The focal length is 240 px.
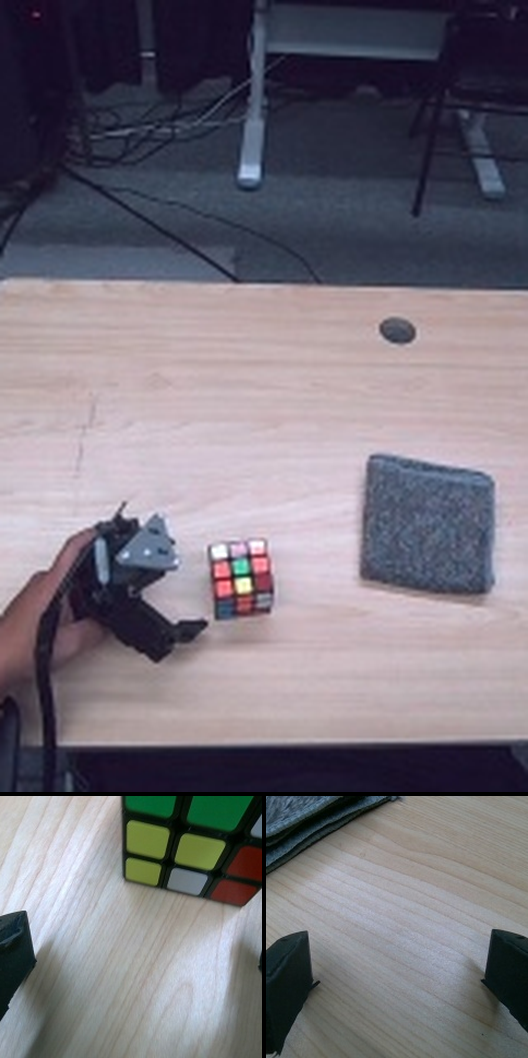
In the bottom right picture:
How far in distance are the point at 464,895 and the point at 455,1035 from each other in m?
0.070

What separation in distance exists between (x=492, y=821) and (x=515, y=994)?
0.125 metres

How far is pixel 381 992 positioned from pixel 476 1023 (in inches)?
1.61

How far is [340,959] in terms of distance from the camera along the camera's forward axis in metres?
0.109

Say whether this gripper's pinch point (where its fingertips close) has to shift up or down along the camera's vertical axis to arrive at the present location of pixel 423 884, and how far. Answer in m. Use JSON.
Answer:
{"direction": "up", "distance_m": 0.030}

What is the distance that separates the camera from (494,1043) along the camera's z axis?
9.7 centimetres

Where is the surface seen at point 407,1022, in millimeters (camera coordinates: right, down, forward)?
(4, 39, 98)

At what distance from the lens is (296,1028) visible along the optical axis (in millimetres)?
94

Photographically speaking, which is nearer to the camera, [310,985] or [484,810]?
[310,985]

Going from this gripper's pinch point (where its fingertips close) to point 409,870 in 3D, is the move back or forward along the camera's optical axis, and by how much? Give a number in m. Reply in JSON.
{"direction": "forward", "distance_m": 0.024}

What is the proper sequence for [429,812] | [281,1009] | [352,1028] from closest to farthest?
[281,1009]
[352,1028]
[429,812]

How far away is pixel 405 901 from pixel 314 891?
4.9 centimetres

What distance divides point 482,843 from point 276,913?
4.99 inches

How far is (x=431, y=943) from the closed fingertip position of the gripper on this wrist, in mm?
16

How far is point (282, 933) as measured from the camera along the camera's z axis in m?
0.114

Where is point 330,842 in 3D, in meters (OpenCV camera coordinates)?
(-0.041, -0.052, 0.143)

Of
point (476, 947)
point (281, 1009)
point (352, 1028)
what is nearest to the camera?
point (281, 1009)

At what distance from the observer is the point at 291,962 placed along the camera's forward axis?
0.229 ft

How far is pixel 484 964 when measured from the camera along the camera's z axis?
0.112 metres

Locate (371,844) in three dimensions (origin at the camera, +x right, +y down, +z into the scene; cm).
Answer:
(-1.6, -5.0, 14.4)

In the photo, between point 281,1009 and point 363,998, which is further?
point 363,998

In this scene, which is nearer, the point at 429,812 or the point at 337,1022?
the point at 337,1022

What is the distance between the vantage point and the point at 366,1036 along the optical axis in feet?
0.308

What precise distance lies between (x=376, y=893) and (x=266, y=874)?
2.57 inches

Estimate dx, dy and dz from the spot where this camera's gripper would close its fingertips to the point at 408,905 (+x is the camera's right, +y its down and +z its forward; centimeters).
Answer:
(0.6, -1.8, 1.2)

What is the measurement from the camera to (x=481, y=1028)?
3.90 inches

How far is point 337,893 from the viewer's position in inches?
4.97
